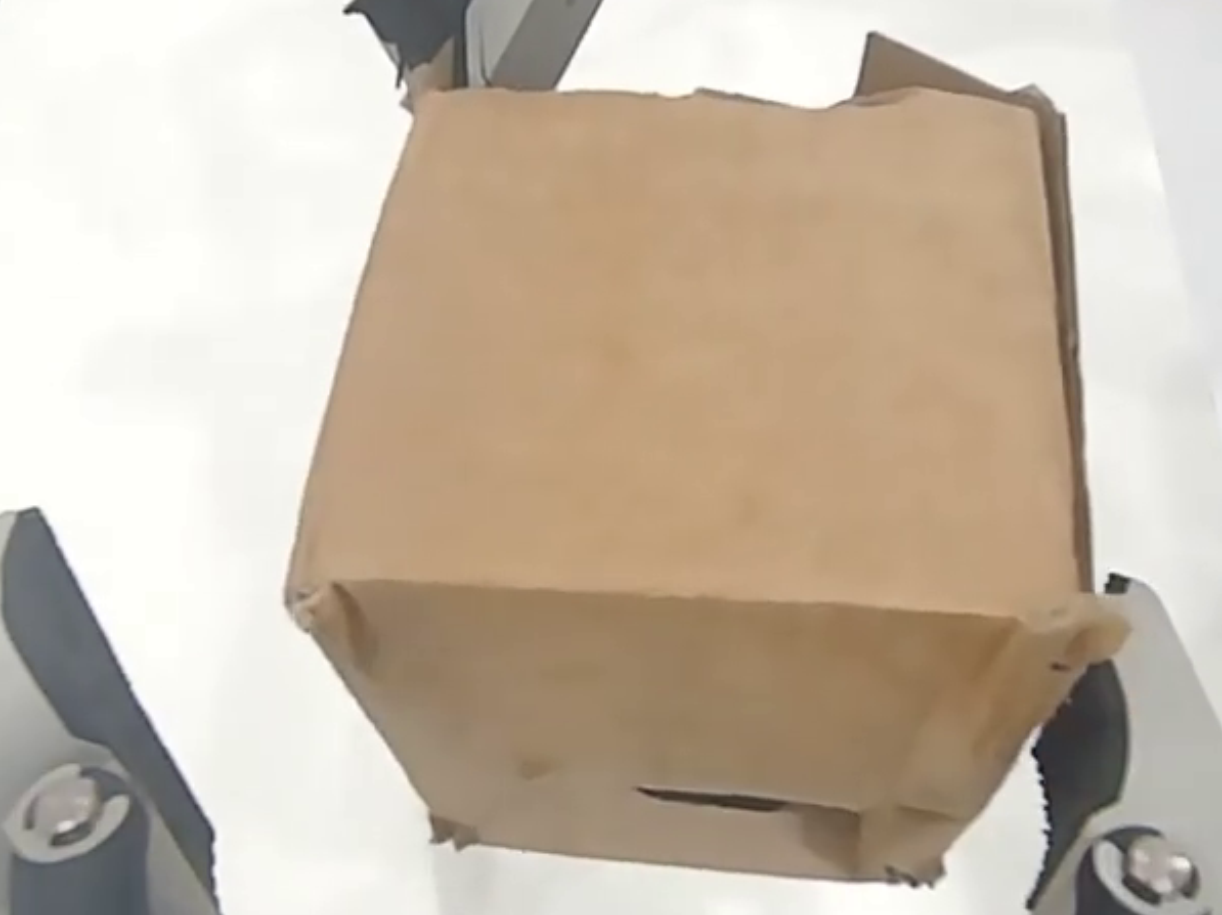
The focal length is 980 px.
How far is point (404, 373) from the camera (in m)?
0.11
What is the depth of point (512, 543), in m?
0.10
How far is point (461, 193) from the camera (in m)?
0.12
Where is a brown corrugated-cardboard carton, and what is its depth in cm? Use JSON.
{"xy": [692, 537], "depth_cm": 9.4}
